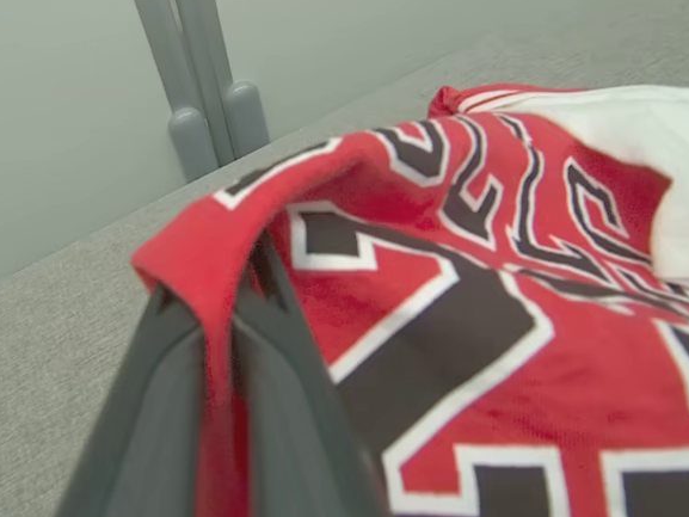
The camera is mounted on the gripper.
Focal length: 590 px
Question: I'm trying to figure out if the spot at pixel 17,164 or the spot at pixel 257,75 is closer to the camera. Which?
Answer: The spot at pixel 17,164.

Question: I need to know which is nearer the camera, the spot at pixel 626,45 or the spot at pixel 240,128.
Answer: The spot at pixel 626,45.

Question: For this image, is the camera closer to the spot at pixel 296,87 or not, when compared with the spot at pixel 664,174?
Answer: No.

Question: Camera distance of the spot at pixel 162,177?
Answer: 61.5 centimeters.

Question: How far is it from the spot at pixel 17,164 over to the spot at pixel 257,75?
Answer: 26.9 centimeters.

